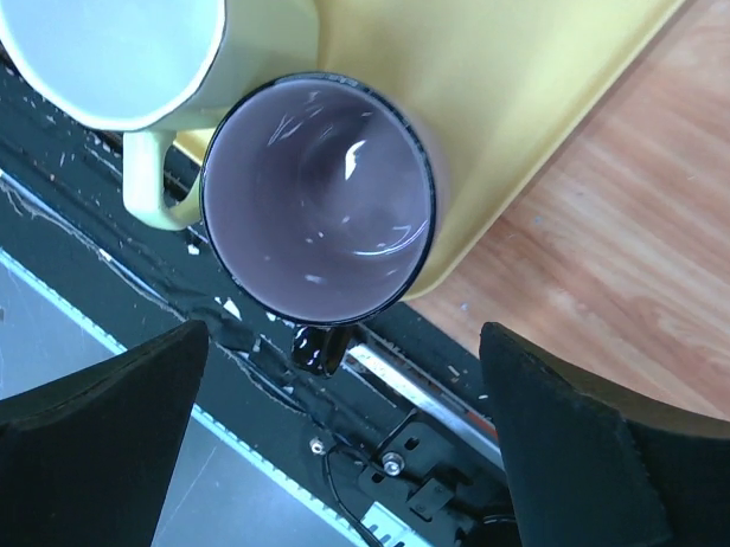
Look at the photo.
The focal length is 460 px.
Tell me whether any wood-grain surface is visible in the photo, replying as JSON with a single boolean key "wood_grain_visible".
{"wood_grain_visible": true}

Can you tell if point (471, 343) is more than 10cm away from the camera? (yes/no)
Yes

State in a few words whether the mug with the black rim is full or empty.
Empty

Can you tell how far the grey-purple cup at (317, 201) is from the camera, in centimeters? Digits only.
23.4

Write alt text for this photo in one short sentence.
Two mugs, one with a purple interior and one pale, sit by a yellow tray, with dark gripper fingers in the foreground.

